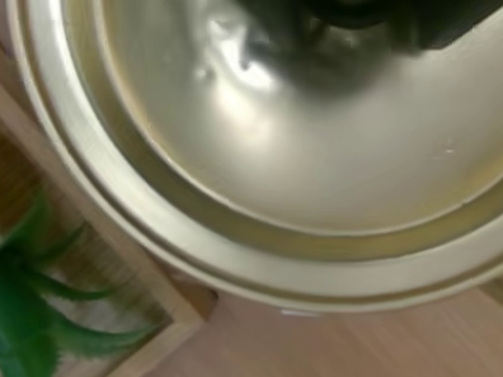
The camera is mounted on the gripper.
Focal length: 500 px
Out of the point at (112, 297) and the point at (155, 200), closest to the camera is the point at (155, 200).
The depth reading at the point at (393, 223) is 130 millimetres.
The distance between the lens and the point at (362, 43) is 127 millimetres.
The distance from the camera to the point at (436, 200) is 129 millimetres.
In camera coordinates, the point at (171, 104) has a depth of 130 millimetres.
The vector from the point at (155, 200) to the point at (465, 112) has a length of 84 millimetres.
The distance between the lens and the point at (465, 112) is 125 millimetres.
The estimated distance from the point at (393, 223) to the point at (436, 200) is 13 millimetres.
